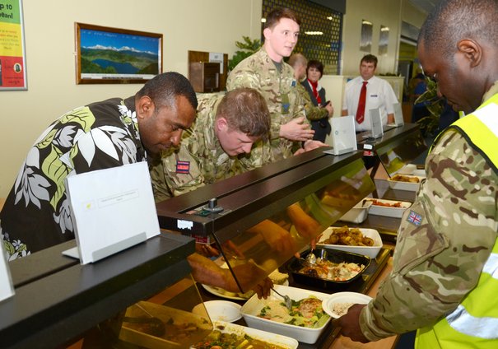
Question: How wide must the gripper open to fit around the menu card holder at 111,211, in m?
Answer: Looks like 0.24 metres.

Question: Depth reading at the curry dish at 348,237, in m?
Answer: Roughly 3.19 metres from the viewpoint.

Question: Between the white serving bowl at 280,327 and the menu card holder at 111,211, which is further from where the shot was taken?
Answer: The white serving bowl is farther.

